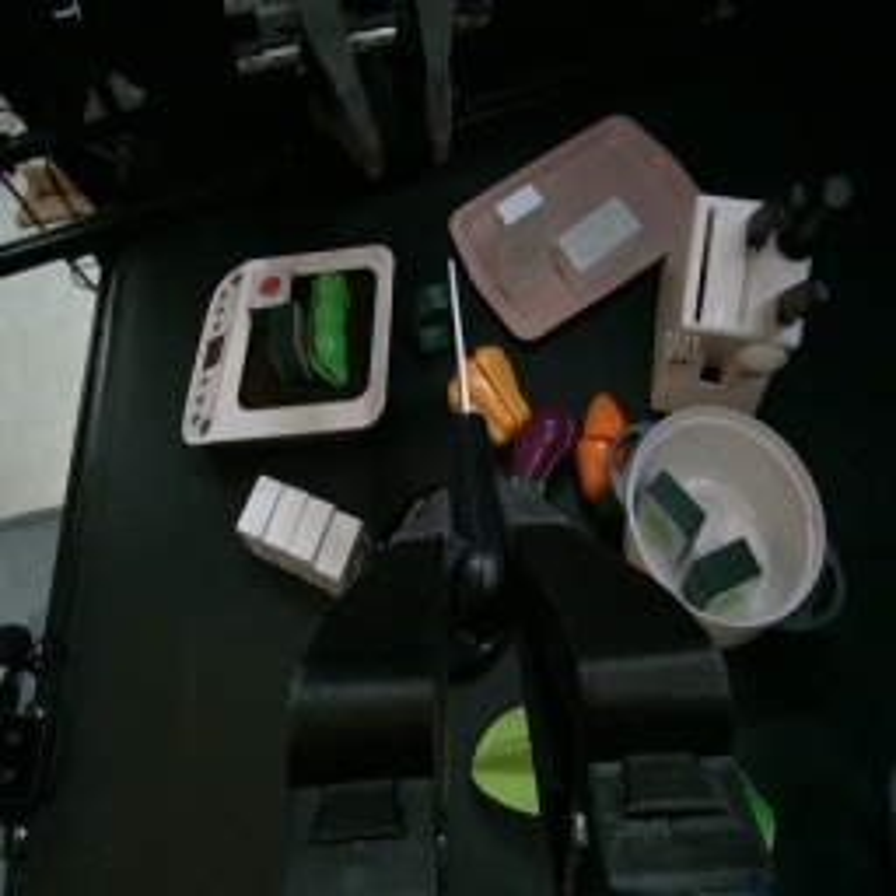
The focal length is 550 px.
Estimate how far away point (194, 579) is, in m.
0.436
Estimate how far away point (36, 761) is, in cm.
38.2
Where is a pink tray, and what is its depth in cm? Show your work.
Pixel: (614, 155)
Edge pixels: (480, 285), (675, 161)
Size in pixels = sqrt((675 - 480)^2 + (285 - 161)^2) = 231 px
True size: about 22.3 cm
Depth = focal length * true size / size in pixels = 550 * 22.3 / 231 = 53.1 cm
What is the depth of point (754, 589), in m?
0.371
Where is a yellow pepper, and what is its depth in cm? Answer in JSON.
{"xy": [495, 393], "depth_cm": 42.8}
